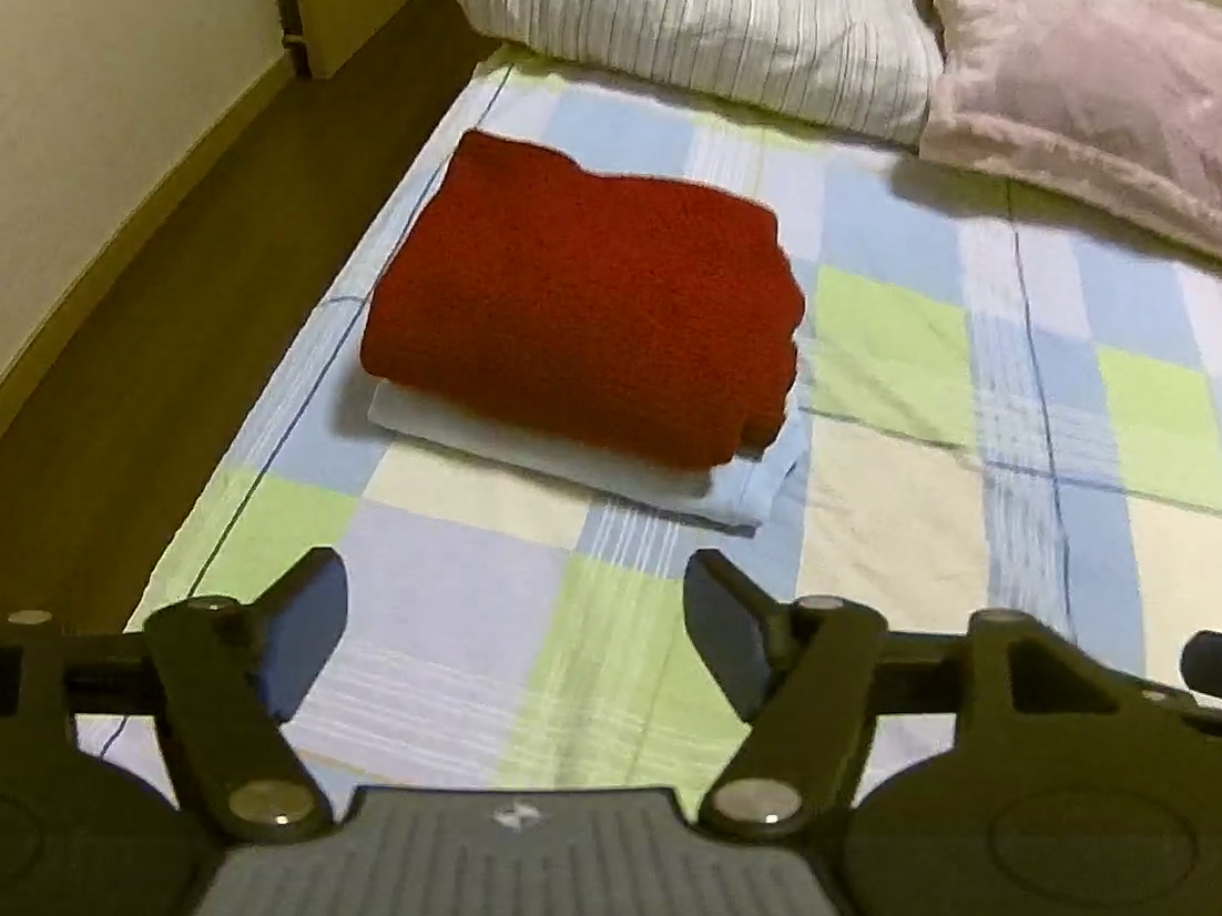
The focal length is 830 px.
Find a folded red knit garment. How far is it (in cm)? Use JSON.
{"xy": [583, 301], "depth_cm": 54.5}
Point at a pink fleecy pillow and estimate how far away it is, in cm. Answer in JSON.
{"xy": [1166, 123], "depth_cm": 65.4}
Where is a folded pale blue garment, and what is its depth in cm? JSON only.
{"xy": [711, 486], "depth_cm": 53.6}
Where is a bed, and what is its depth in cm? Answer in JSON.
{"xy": [1032, 456], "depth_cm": 57.5}
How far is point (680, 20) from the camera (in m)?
0.808
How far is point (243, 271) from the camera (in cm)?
154.9
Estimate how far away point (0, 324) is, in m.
1.280
